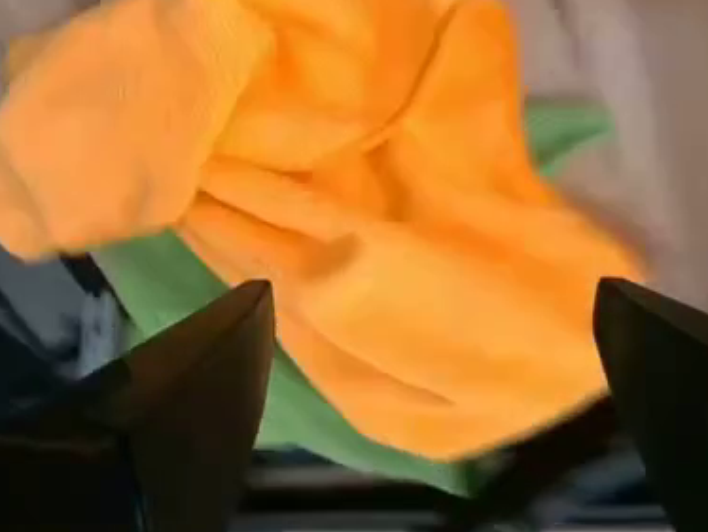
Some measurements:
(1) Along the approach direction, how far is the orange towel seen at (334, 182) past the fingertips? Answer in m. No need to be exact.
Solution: I'd say 0.11 m.
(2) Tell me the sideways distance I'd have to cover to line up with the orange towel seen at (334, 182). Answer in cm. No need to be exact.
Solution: Roughly 3 cm left.
